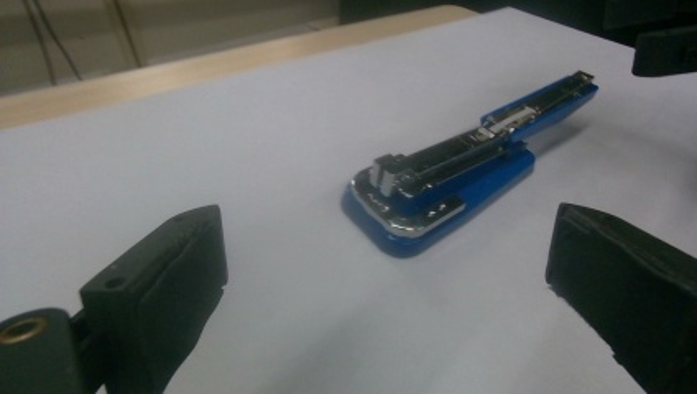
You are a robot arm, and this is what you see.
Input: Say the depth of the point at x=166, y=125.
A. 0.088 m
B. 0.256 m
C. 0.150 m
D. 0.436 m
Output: B
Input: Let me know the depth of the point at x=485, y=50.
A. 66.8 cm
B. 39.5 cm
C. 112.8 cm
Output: B
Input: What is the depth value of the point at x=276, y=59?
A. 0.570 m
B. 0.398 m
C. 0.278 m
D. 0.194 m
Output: B
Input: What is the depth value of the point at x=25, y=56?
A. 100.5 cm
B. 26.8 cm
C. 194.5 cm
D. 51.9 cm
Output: A
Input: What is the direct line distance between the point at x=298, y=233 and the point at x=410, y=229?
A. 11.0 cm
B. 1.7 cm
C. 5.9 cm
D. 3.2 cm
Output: C
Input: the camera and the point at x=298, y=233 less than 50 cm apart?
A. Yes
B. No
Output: A
